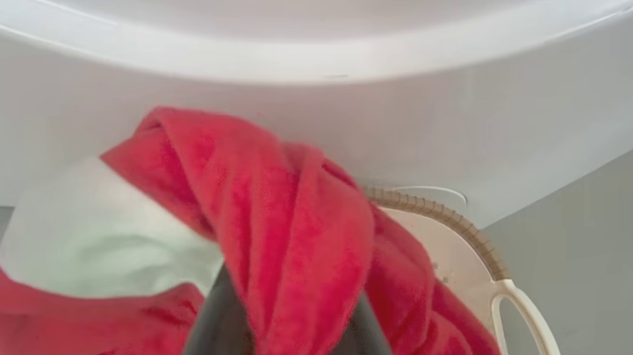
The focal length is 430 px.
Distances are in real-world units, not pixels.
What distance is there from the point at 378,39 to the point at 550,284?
0.400m

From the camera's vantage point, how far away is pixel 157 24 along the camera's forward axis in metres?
0.190

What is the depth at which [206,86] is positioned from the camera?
0.206 meters

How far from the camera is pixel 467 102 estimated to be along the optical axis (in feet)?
0.781

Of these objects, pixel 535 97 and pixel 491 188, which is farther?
pixel 491 188

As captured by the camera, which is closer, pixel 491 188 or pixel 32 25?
pixel 32 25

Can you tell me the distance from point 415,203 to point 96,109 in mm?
213

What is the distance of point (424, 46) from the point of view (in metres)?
0.206

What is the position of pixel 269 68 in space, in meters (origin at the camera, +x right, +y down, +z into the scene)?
(-0.023, -0.054, 0.208)

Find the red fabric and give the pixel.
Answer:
(285,211)

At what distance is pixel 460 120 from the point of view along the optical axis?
25.4 centimetres

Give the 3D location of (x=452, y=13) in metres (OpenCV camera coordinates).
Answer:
(0.063, -0.076, 0.198)

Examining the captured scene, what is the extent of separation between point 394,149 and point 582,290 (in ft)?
1.172

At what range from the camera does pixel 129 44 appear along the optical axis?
19.0 centimetres

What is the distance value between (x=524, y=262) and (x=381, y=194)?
0.260 metres

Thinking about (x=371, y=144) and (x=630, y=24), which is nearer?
(x=630, y=24)

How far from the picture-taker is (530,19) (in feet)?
0.634

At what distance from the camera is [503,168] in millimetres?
321
